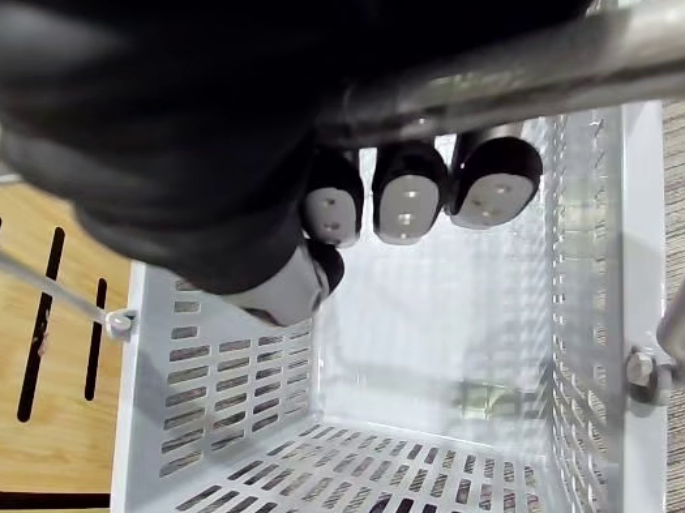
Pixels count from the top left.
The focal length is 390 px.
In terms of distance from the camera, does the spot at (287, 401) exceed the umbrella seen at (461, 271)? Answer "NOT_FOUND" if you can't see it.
NOT_FOUND
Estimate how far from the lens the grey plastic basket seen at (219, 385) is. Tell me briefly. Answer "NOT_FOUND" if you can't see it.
Approximately 11.4 inches.
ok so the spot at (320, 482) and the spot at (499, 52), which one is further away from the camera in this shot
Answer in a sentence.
The spot at (320, 482) is the farther one.
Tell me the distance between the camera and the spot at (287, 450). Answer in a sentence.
That's 12.1 inches.
